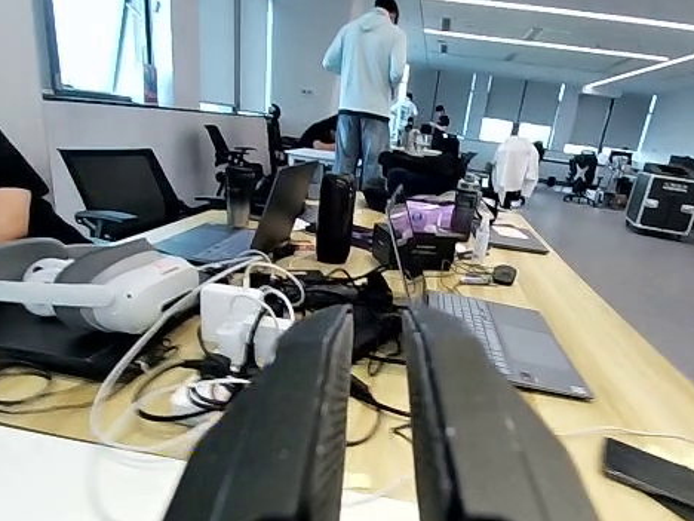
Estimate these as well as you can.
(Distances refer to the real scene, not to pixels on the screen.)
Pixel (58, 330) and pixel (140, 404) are 194mm apart.
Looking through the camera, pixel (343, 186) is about 1087mm away.
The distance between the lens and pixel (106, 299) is 571mm.
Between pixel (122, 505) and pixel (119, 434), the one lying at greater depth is pixel (119, 434).
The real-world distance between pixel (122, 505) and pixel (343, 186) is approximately 825mm.
